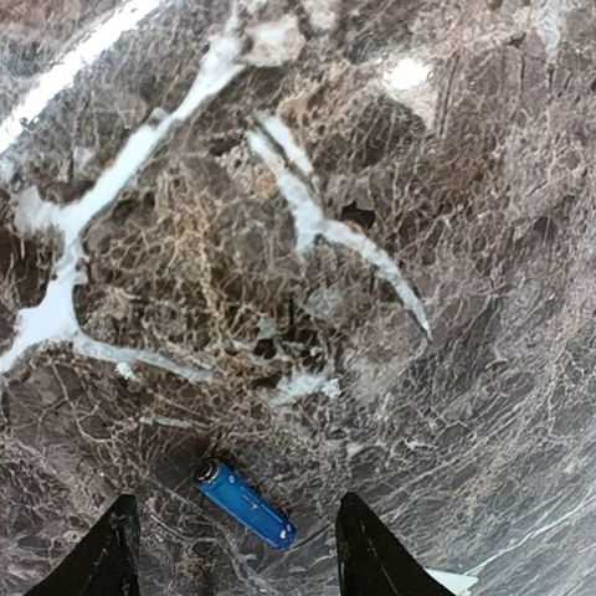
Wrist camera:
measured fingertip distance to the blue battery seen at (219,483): 0.6 in
